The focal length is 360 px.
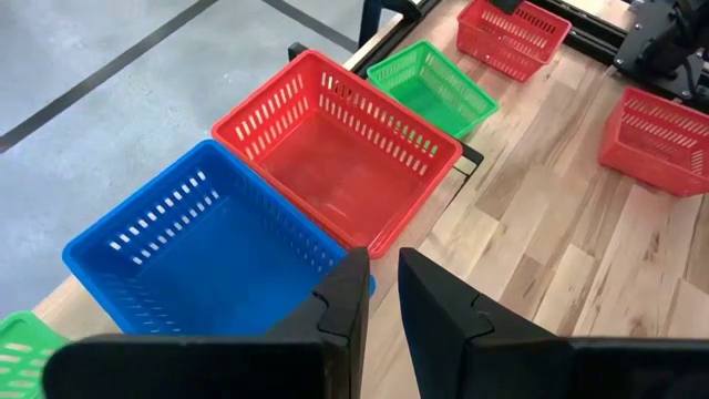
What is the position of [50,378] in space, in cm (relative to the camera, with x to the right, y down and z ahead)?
(-2.9, 1.7, 3.4)

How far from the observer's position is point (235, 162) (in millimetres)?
242

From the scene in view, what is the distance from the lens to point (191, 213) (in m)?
0.27

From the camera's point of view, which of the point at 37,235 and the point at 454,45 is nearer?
the point at 454,45

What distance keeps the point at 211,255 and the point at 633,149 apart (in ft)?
1.72

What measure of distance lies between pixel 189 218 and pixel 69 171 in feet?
4.84

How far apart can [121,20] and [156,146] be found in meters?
0.78

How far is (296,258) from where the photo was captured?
0.888ft

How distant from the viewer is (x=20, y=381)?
215 mm

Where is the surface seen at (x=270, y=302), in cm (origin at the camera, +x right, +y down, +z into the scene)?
(-6.2, 7.1, 25.7)

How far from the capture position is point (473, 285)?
1.403ft

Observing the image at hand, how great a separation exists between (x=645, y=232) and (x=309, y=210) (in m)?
0.48

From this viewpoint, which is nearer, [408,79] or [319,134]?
[319,134]

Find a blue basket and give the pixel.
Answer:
(205, 249)

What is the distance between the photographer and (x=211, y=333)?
24.5 centimetres

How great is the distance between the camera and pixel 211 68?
5.350 ft

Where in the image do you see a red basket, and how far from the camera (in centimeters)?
(337, 161), 31.3 centimeters

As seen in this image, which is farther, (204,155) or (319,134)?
(319,134)

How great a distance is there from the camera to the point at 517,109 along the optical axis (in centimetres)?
54.9
